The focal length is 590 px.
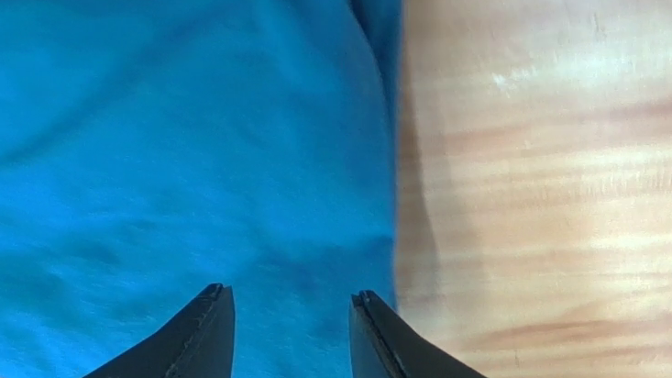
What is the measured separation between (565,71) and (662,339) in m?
0.123

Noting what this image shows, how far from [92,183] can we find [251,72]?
0.069 m

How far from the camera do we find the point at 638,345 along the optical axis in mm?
232

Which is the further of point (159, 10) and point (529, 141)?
point (529, 141)

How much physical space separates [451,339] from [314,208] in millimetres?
100

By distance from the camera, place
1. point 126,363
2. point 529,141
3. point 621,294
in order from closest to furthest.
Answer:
point 126,363 < point 529,141 < point 621,294

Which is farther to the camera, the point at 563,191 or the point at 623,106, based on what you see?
the point at 563,191

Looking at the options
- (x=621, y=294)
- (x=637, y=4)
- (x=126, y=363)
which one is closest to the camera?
(x=126, y=363)

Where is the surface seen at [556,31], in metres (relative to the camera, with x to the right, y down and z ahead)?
(0.058, -0.041, 0.164)

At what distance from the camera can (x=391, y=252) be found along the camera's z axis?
19.4 cm

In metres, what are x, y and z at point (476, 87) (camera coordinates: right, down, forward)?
(0.040, -0.029, 0.177)

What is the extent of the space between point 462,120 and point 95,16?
109 mm

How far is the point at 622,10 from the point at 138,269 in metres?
0.167

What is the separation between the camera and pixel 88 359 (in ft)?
0.711

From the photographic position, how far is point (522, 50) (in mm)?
168

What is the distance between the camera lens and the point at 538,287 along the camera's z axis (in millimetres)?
222

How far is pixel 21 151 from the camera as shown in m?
0.186

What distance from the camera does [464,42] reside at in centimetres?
16.9

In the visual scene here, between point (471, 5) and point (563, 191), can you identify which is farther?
point (563, 191)

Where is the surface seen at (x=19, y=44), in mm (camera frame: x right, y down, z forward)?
(-89, -41, 162)

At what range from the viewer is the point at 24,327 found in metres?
0.216

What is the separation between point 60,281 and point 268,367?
8.3 cm

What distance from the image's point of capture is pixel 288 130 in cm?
17.6
